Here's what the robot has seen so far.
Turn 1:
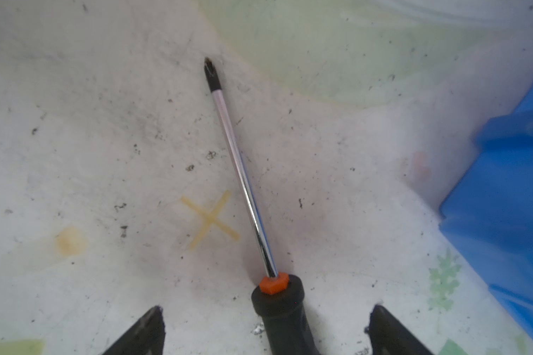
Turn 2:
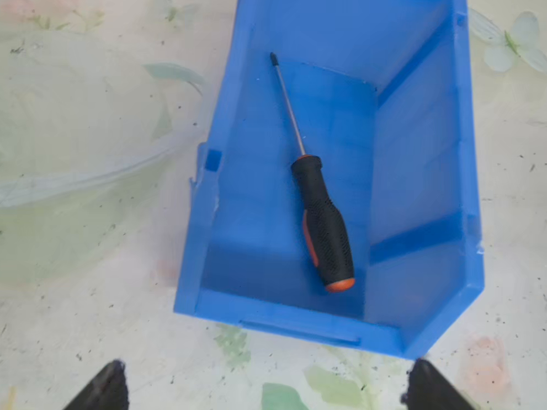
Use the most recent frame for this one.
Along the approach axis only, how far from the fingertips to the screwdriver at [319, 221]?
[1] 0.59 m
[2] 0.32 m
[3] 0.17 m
[3] 0.17 m
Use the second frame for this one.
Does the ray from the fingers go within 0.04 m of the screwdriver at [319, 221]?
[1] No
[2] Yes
[1] No
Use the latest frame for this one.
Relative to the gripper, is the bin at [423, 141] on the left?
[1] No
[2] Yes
[1] No
